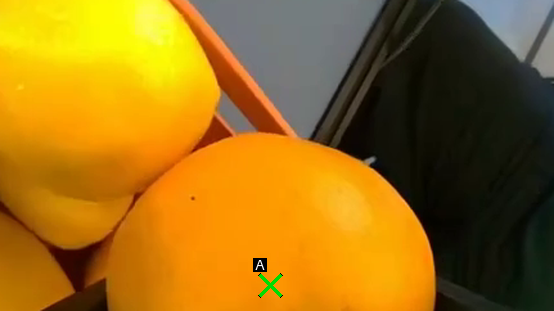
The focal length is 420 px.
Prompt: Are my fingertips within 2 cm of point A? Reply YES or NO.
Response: NO.

